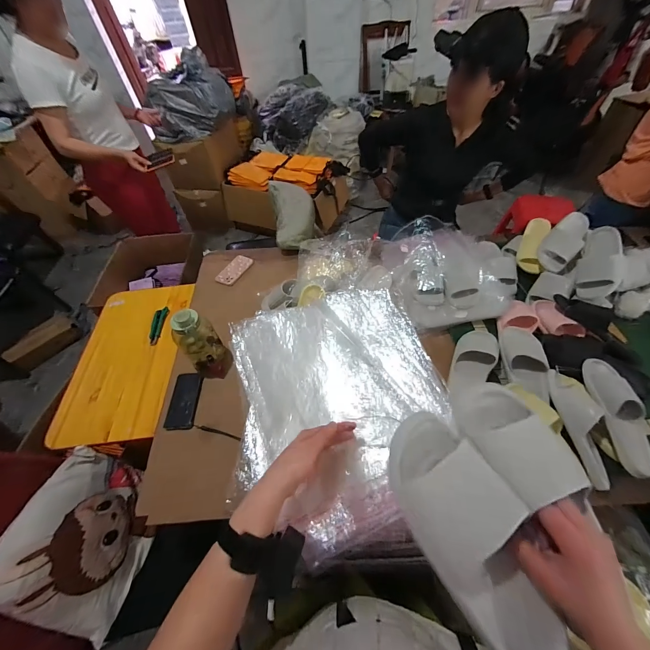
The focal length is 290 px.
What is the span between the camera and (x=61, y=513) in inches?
27.64

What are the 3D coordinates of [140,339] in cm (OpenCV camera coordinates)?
(-65.2, 5.1, 102.7)

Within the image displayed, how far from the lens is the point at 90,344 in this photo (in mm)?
1032

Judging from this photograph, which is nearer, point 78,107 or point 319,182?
point 78,107

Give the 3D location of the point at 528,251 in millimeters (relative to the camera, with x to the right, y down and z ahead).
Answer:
(762, -274, 1089)

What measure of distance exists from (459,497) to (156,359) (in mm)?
973

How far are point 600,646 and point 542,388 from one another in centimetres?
60.7

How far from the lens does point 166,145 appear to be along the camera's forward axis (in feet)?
6.809

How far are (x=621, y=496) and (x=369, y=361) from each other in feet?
2.411

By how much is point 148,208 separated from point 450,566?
7.154 feet

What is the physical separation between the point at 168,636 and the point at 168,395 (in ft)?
2.229

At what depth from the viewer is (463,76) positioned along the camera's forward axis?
0.960m

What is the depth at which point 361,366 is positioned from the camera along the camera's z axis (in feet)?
1.907

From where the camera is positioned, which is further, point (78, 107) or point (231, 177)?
point (231, 177)

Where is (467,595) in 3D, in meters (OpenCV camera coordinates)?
(0.156, 0.296, 0.317)

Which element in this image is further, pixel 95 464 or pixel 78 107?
pixel 78 107

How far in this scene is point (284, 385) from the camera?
0.566 metres

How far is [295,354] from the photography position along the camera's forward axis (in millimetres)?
604

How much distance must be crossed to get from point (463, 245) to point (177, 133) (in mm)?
2128

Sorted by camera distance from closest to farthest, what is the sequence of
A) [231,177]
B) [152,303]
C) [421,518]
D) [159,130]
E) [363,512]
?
[421,518]
[363,512]
[152,303]
[159,130]
[231,177]

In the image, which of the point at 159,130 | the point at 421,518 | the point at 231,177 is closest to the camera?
the point at 421,518

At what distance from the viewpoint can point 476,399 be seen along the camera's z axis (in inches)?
15.86

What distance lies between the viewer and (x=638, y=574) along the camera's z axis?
2.318ft
